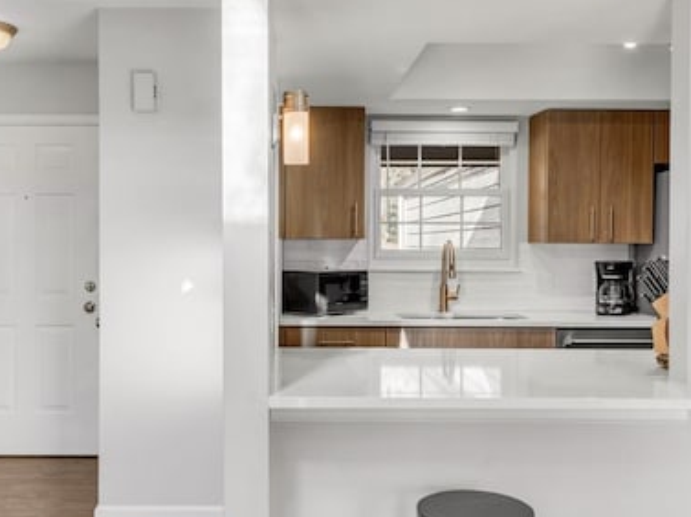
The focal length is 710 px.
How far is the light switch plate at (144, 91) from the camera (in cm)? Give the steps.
Opposite edges: (143, 69), (145, 113)
Physical span: about 20.7 cm
Apparent span = sqrt((145 - 143)^2 + (113 - 69)^2) = 44 px
Distance = focal length * physical span / apparent span = 710 * 20.7 / 44 = 334.0 cm
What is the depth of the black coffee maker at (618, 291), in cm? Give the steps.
Opposite edges: (615, 260), (615, 315)
Physical span: about 33.9 cm
Apparent span = 315 - 260 = 55 px
Distance = focal length * physical span / apparent span = 710 * 33.9 / 55 = 437.6 cm
